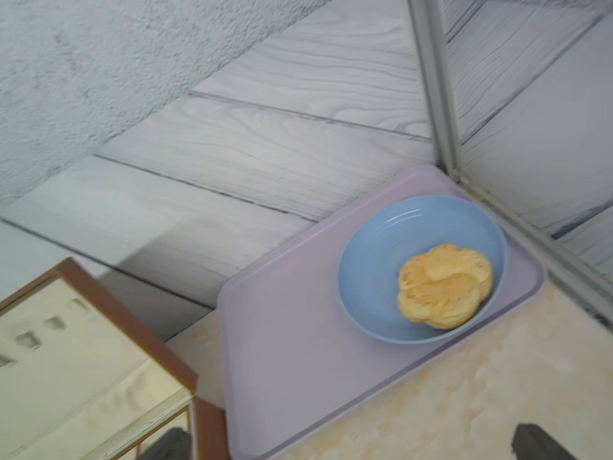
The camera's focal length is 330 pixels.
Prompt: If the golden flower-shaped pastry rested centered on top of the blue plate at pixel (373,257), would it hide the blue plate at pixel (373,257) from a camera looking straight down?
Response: No.

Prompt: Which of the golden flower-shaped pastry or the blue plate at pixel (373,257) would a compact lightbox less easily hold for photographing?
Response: The blue plate.

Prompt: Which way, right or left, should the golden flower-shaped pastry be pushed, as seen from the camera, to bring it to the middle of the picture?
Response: Left.

